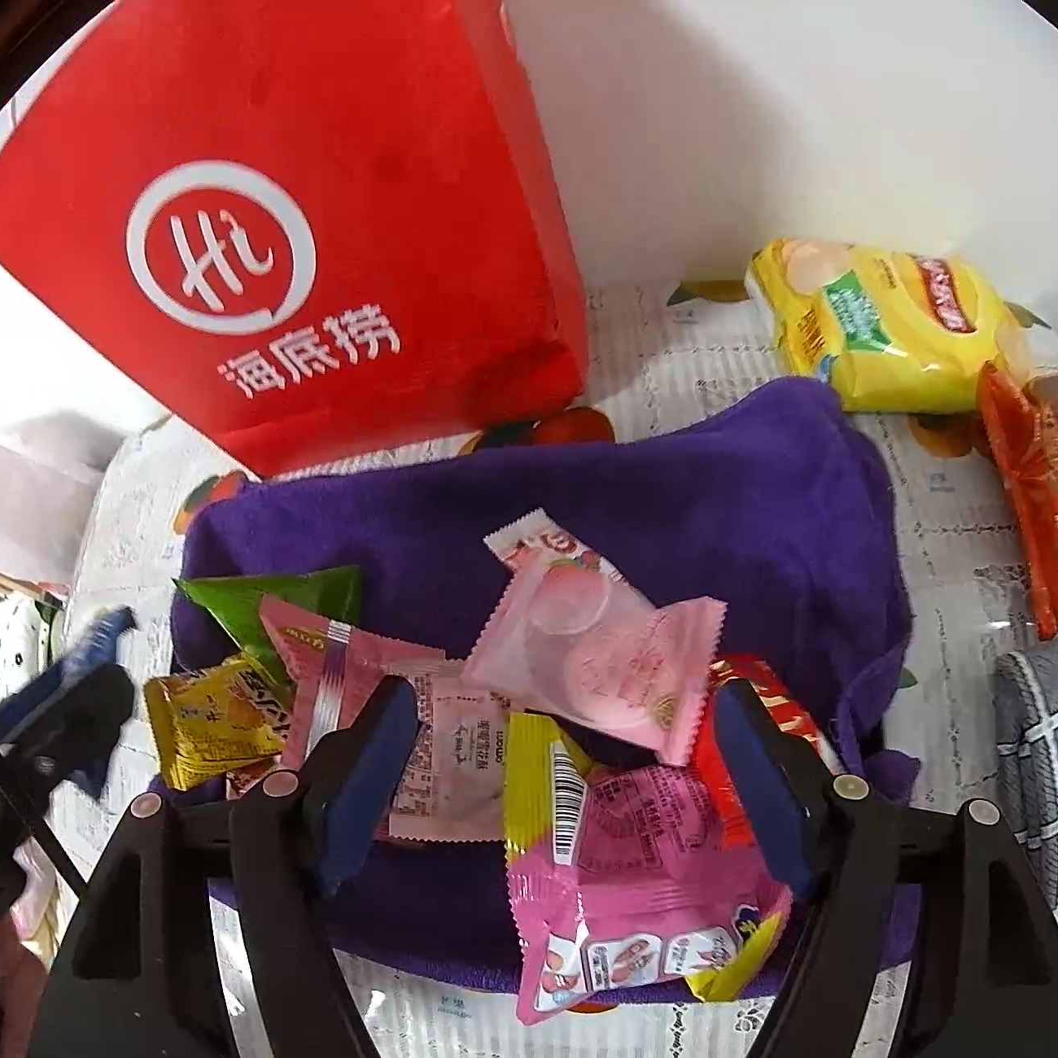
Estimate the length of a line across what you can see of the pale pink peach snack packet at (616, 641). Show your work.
True span ≈ 7.1 cm
Opposite edges: (503, 597), (708, 678)
Span in the image = √((708 - 503)² + (678 - 597)²) = 220 px
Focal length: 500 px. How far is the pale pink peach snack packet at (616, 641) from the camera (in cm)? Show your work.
Depth = focal length × true span / span in the image = 500 × 7.1 / 220 = 16.1 cm
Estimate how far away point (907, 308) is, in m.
0.185
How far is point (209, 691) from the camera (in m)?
0.166
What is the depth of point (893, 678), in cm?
14.1
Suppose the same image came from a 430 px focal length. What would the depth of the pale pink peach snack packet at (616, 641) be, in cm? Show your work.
Depth = focal length × true span / span in the image = 430 × 7.1 / 220 = 13.9 cm
